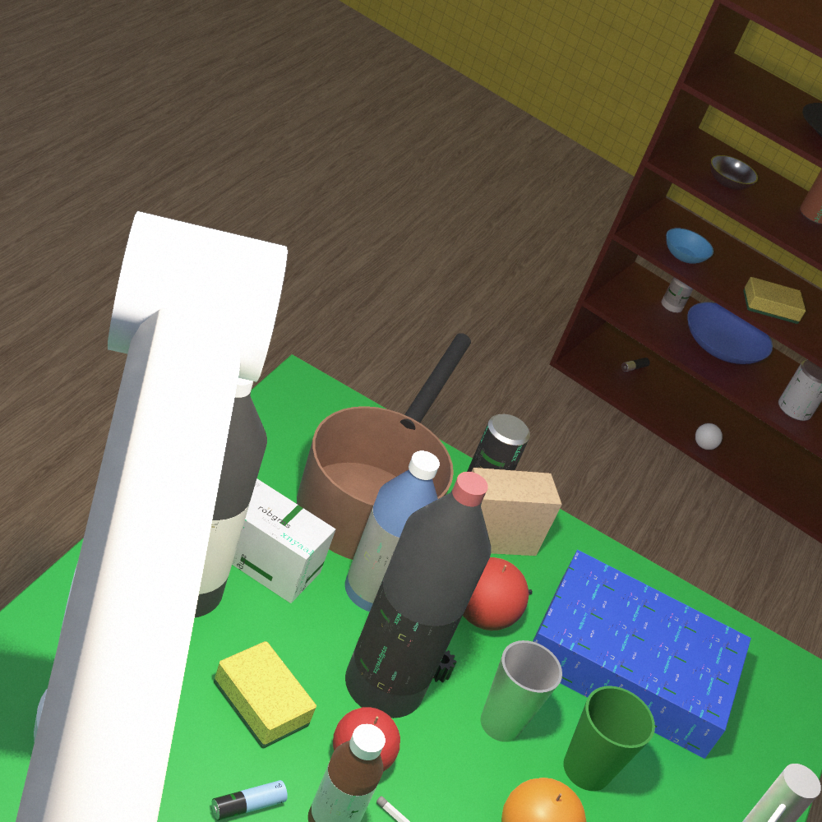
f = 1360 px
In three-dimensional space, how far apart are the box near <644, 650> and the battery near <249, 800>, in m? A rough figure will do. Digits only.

0.5

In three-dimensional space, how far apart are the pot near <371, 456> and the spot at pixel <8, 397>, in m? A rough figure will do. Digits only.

1.0

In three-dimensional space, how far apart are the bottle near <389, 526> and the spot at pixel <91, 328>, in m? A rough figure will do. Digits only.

1.4

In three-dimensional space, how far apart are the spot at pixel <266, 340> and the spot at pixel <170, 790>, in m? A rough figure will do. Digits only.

0.6

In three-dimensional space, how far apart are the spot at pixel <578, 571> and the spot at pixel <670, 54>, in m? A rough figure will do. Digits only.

2.3

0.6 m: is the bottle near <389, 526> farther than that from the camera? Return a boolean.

true

